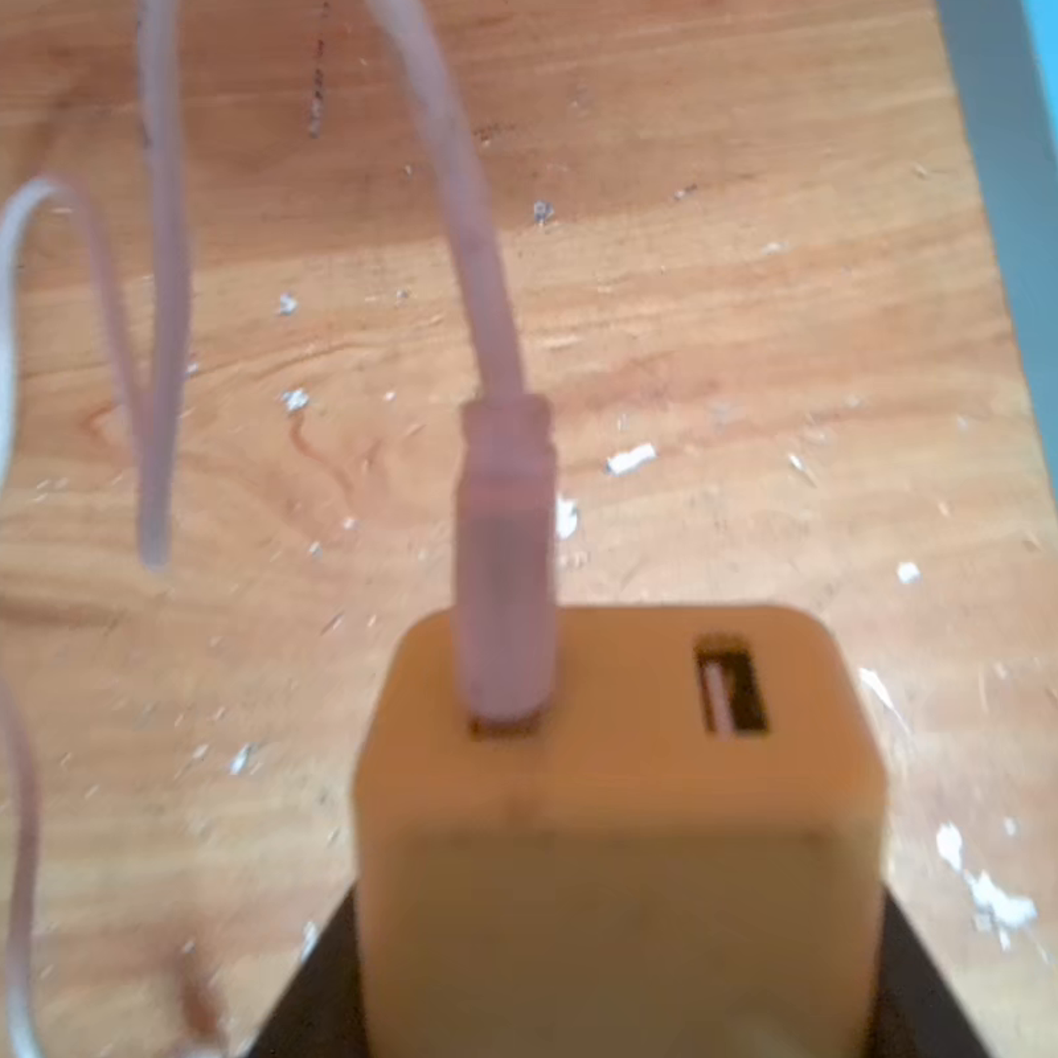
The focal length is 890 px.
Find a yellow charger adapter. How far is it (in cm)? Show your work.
Position in the image: (619, 895)
Edge pixels: (357, 912), (882, 912)
Apparent span = 882 - 357 = 525 px
Physical span ~ 4.0 cm
Distance from the camera = focal length * physical span / apparent span = 890 * 4.0 / 525 = 6.8 cm
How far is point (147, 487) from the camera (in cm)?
18.4
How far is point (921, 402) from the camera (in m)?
0.20
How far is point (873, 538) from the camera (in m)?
0.20
